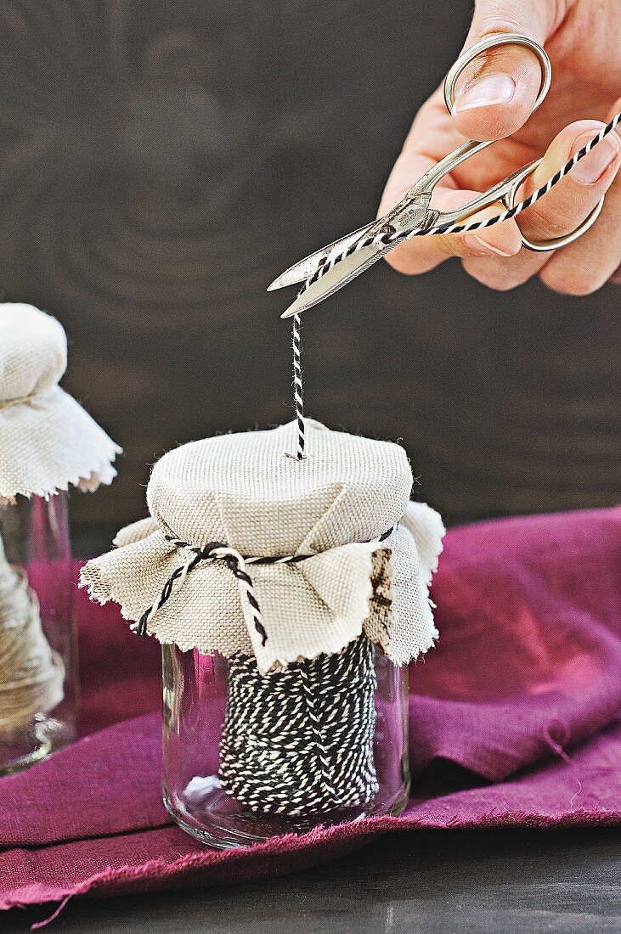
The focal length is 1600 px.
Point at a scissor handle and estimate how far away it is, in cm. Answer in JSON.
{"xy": [449, 100], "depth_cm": 46.0}
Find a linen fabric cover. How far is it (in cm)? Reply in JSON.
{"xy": [282, 525], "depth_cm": 40.4}
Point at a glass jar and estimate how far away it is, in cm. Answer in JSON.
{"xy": [281, 743], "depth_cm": 42.4}
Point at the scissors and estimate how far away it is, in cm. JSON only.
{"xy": [415, 204], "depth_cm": 44.8}
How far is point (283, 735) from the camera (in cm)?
42.4
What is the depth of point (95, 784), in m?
0.47
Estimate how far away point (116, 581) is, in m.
0.41
